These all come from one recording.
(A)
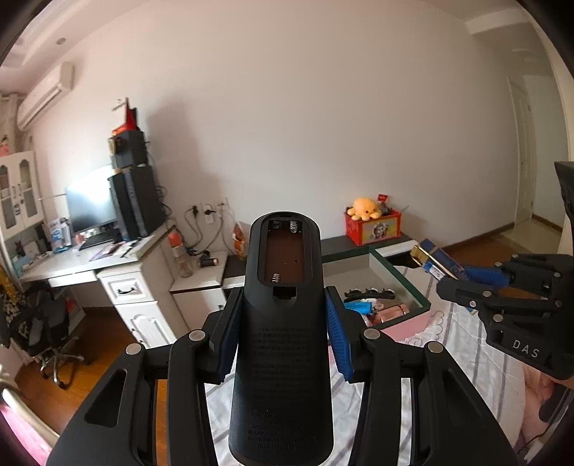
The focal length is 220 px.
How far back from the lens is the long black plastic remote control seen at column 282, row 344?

3.5 inches.

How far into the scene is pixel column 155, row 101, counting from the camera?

40.6 inches.

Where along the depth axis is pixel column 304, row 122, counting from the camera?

46.7 inches.

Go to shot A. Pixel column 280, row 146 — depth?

48.1 inches.

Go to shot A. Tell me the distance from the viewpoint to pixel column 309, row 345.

3.5 inches.

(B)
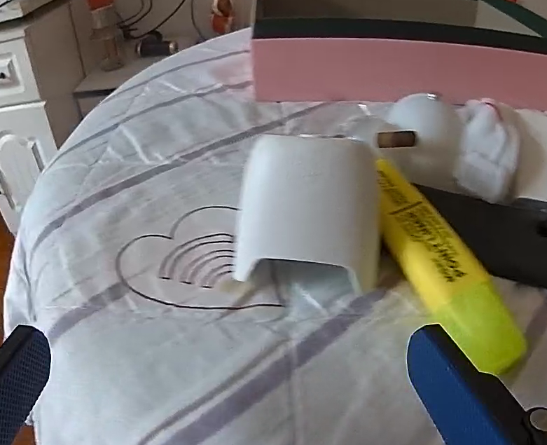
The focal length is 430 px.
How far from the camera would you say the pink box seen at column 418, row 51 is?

10.4 inches.

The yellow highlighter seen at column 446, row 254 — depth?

5.7 inches.

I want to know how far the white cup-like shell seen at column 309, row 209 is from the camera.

5.6 inches.

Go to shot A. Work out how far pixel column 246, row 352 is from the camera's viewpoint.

3.4 inches.

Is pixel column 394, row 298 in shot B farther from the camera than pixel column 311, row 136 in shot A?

Nope.

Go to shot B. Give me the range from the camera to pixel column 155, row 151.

9.1 inches.

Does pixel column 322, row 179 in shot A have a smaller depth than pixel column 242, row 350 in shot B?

Nope.

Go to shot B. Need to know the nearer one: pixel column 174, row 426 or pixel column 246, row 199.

Pixel column 174, row 426.

